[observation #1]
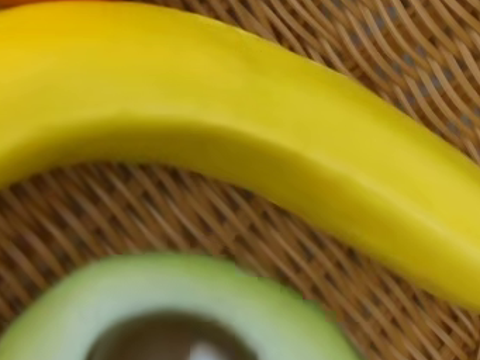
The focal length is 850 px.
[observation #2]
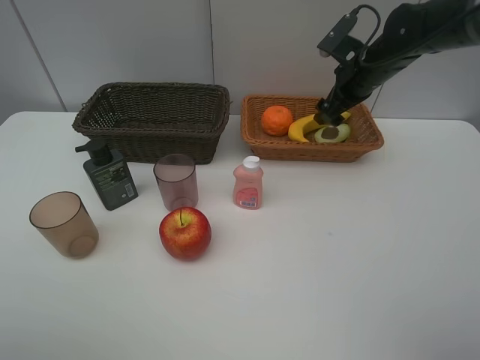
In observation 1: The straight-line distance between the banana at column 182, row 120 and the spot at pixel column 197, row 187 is 6.5 cm.
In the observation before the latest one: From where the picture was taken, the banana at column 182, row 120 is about 18.2 cm away.
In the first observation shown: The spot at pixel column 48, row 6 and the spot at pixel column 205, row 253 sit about 9.1 cm from each other.
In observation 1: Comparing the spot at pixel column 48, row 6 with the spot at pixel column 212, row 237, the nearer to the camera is the spot at pixel column 48, row 6.
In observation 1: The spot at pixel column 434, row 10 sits 23.1 cm from the camera.
